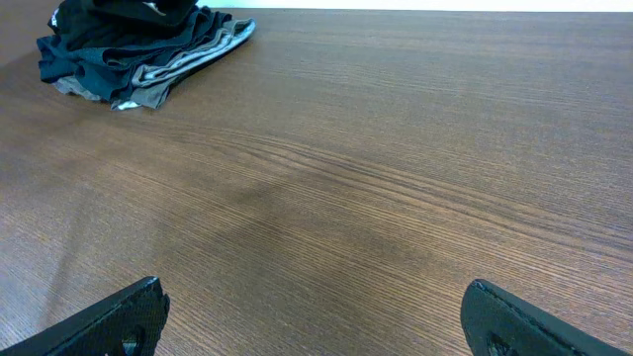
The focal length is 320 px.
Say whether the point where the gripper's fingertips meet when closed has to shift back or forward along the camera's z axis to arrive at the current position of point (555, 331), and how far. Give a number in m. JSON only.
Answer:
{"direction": "back", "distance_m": 0.032}

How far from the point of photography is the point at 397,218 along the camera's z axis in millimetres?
268

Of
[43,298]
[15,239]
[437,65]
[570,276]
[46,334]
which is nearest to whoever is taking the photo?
[46,334]

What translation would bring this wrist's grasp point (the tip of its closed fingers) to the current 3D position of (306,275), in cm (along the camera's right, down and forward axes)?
(-0.6, 4.1, 15.1)

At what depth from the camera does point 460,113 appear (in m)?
0.346

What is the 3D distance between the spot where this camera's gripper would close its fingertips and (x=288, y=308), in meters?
0.149

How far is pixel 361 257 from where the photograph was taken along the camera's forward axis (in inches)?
9.77

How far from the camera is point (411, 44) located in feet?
1.549

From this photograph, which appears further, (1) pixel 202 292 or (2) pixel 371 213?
(2) pixel 371 213

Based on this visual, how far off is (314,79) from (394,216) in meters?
0.255

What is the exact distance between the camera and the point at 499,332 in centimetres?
7.8

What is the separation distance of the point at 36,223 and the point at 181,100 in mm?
235

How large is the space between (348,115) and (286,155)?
0.301 feet

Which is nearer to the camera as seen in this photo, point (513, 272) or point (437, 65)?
point (513, 272)

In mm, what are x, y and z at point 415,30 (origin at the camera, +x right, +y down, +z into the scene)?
(161, -231, 503)

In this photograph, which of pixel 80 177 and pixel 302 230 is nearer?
pixel 302 230

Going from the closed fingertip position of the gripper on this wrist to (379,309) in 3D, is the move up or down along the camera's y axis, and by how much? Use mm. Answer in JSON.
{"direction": "down", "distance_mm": 56}

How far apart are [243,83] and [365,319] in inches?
14.85

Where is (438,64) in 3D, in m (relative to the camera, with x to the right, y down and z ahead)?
(0.165, -0.148, 0.422)

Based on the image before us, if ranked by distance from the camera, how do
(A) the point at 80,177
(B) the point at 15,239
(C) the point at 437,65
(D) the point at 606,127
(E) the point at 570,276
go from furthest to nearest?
(C) the point at 437,65, (A) the point at 80,177, (B) the point at 15,239, (D) the point at 606,127, (E) the point at 570,276

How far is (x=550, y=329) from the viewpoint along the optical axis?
6.3 cm

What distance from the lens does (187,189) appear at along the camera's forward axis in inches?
13.25

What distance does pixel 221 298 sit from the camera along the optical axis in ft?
0.803

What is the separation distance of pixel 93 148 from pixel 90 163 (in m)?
0.033

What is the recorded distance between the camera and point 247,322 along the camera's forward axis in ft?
0.748

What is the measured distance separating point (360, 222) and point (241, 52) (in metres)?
0.415

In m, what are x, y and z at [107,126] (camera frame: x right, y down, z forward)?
(-0.297, -0.073, 0.458)
